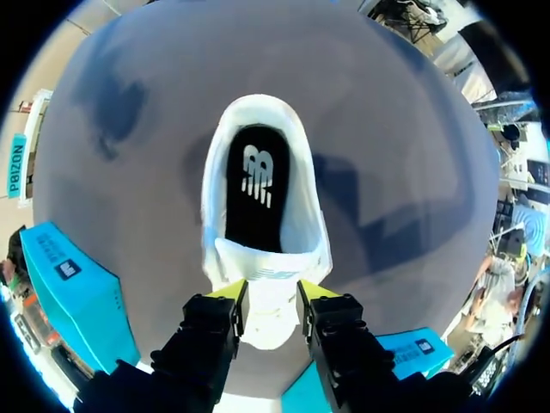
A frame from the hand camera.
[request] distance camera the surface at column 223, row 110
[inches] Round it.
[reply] I'd say 8 in.
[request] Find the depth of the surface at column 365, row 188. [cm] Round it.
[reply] Depth: 22 cm.
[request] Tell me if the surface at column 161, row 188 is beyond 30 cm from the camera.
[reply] No
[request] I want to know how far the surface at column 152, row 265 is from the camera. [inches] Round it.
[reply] 9 in.
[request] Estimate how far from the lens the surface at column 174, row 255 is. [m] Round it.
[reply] About 0.23 m.
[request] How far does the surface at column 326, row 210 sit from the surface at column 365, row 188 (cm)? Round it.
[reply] Around 6 cm.
